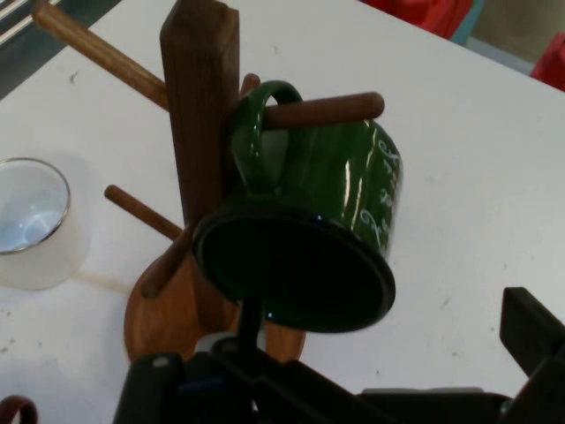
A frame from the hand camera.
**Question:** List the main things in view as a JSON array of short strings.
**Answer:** ["green mug", "wooden mug tree", "pale cup with dark rim", "white table", "red objects", "black gripper"]

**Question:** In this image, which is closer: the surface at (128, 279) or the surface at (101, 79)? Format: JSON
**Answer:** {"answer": "surface at (128, 279)"}

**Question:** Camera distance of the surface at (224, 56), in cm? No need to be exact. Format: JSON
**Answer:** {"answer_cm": 18}

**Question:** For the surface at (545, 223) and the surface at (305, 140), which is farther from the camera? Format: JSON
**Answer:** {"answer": "surface at (545, 223)"}

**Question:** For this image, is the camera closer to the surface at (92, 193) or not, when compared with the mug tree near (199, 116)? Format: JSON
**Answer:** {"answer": false}

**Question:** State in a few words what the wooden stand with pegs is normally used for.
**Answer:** Hanging mugs by their handles.

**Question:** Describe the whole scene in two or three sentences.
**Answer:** A green mug hangs by its handle from a peg on a wooden stand, which sits on a white table. A pale cup with a dark rim stands to the left, and red objects are partly visible at the top right. Black parts of a gripper show along the bottom and right edges.

